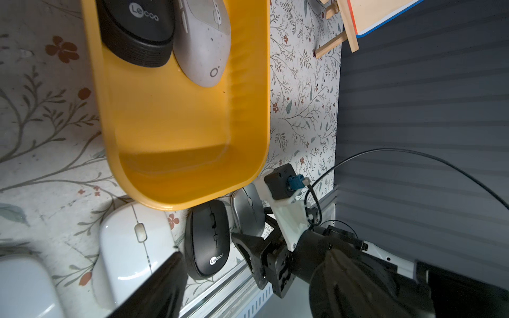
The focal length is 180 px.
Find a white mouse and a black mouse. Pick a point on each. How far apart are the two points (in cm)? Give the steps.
White mouse: pixel (202, 43), depth ≈ 17.3 cm
Black mouse: pixel (207, 226), depth ≈ 21.7 cm
Offset across the image ≈ 18.2 cm
Depth offset = 21.7 − 17.3 = 4.4 cm
Distance = √(offset across the image² + depth offset²) = √(18.2² + 4.4²) = 18.7 cm
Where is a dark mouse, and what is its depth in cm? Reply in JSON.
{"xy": [246, 201], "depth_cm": 27.6}
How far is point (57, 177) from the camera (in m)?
0.135
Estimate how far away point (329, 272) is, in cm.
9.0
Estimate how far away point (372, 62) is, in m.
0.567
